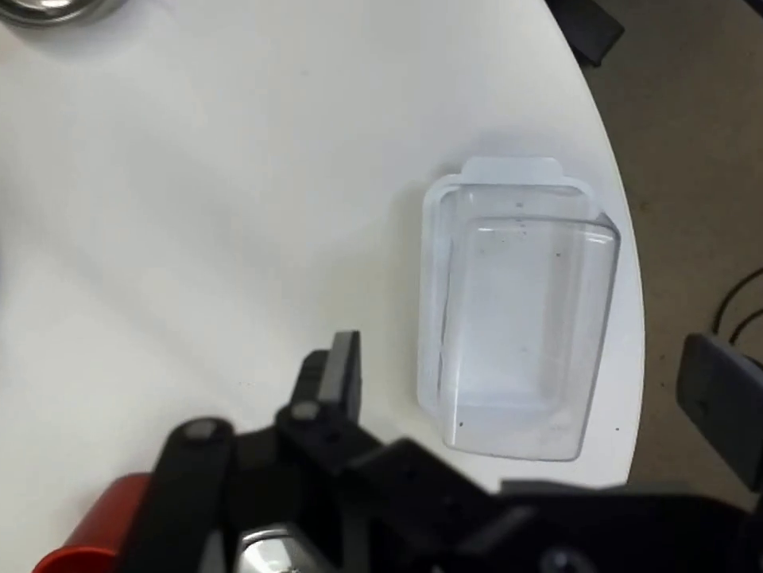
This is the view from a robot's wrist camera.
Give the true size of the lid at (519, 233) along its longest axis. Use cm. 19.6
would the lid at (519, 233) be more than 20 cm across no
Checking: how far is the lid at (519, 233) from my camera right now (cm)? 35.3
